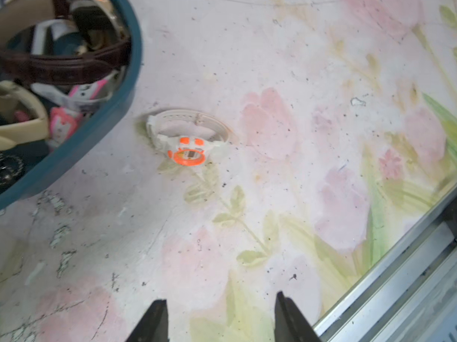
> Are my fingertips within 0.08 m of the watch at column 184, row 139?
no
